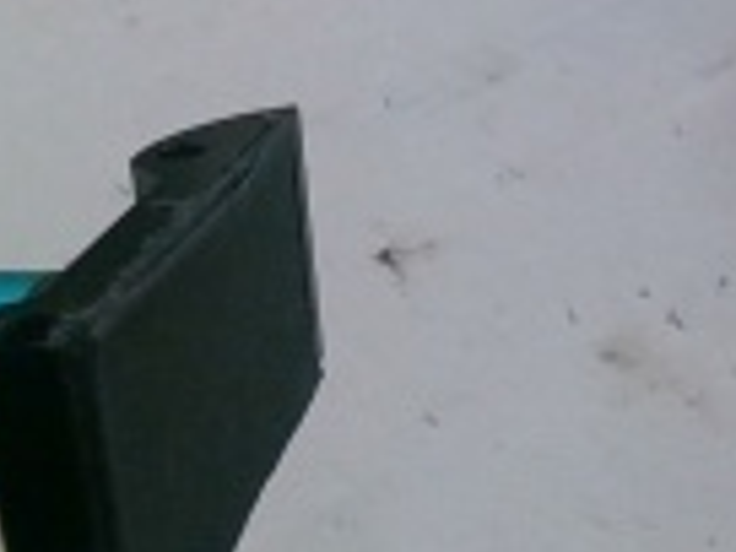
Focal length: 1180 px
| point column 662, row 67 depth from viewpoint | 30.3 centimetres |
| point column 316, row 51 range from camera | 30.4 centimetres |
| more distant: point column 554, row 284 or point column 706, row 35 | point column 706, row 35 |
